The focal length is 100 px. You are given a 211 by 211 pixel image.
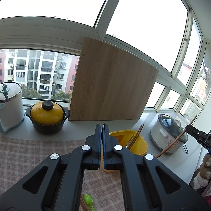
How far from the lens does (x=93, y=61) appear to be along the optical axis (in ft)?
1.324

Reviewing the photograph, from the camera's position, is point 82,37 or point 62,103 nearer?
point 82,37

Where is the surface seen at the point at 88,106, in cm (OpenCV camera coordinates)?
(-8.6, 0.5, 50.5)

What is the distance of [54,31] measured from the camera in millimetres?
284

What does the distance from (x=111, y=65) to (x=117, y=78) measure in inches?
3.17

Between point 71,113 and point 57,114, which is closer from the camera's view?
point 57,114

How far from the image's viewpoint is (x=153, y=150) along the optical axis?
1.643ft

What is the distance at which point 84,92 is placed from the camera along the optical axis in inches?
18.06

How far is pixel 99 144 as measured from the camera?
85mm

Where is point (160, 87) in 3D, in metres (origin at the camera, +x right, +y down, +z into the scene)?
(0.585, -0.181, 0.931)

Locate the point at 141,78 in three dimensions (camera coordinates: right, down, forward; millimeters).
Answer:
(223, -164, 579)

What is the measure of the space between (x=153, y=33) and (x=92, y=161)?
2.746ft

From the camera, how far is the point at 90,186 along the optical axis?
24.9 centimetres

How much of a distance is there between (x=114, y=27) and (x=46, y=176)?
626 millimetres

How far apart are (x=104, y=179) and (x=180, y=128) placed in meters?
0.532

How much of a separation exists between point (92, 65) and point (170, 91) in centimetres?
113.5

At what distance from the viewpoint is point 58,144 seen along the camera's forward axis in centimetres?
34.7

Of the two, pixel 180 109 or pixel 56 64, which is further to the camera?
pixel 180 109

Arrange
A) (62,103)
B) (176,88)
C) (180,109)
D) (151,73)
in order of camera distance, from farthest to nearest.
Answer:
(180,109)
(176,88)
(151,73)
(62,103)

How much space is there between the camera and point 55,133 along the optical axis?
1.254 ft

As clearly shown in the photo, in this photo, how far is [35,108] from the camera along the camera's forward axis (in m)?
0.331

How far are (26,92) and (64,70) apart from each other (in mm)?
263

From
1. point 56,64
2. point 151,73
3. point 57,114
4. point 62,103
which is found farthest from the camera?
point 151,73
